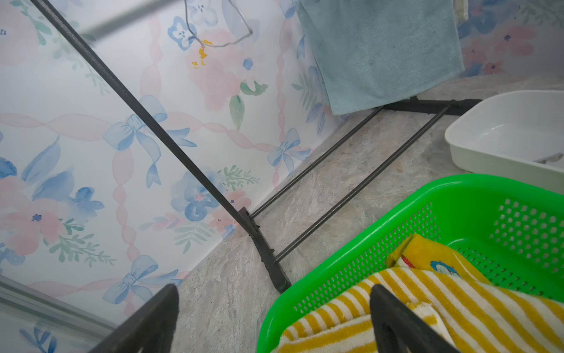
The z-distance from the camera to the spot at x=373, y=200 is 43.7cm.
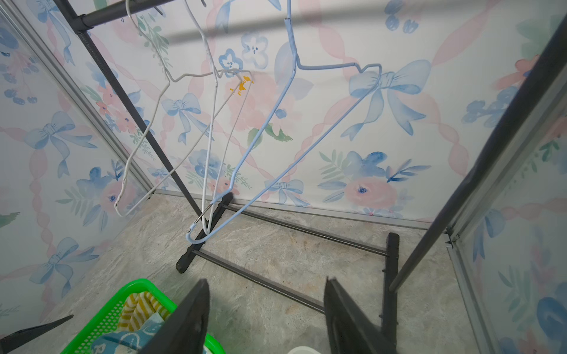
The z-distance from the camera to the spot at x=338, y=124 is 50.6cm.
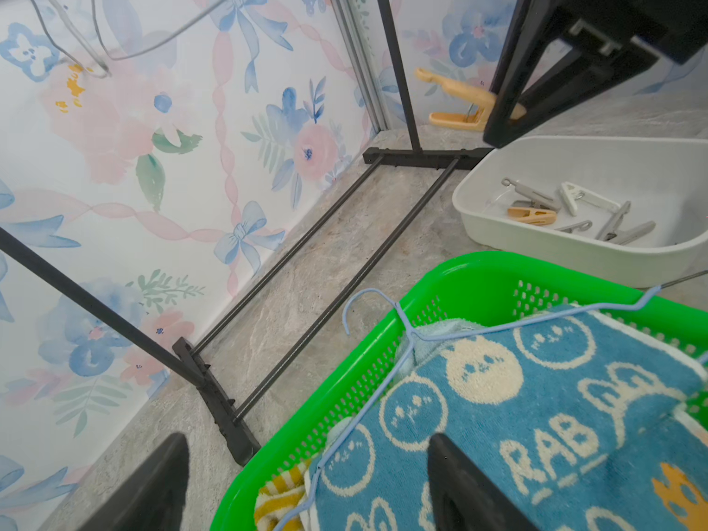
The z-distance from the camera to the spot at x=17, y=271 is 38.2cm.
